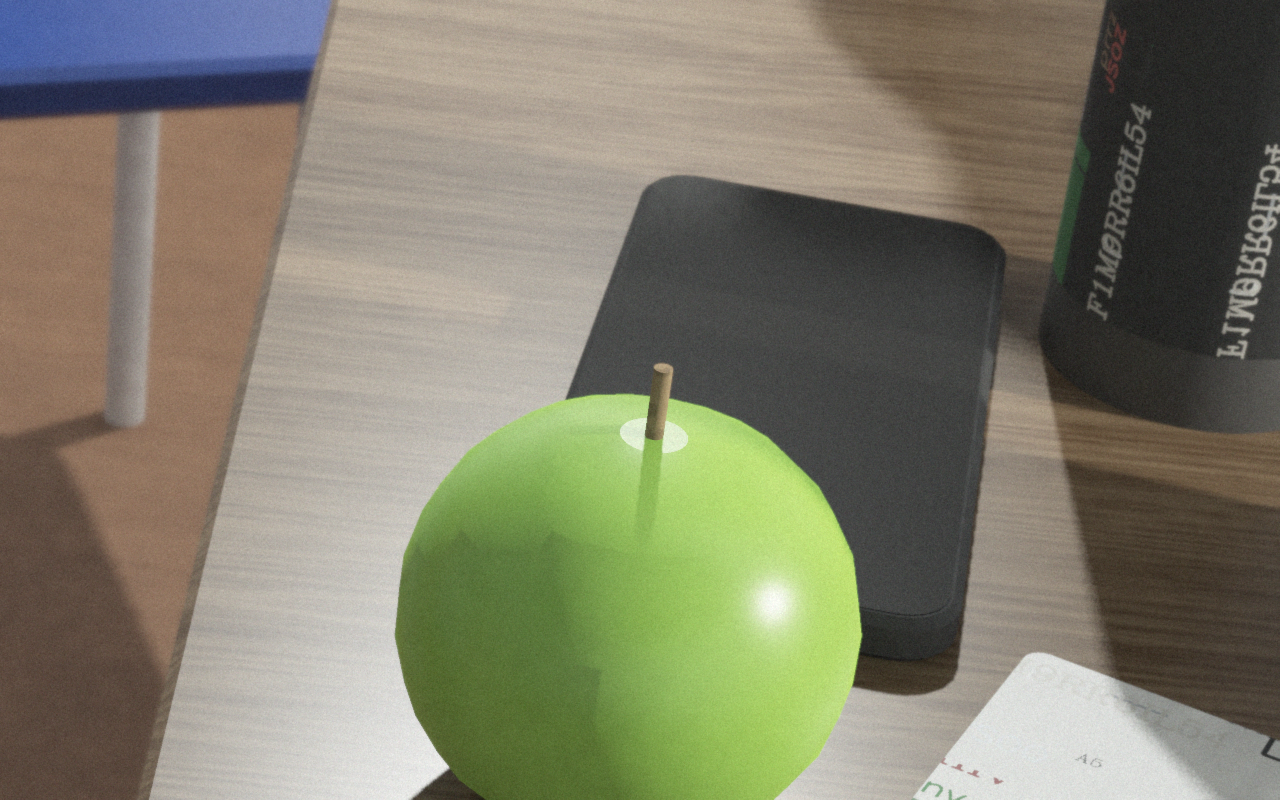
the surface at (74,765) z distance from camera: 192.8 centimetres
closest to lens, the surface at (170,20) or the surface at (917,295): the surface at (917,295)
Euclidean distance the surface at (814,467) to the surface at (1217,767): 8.5 centimetres
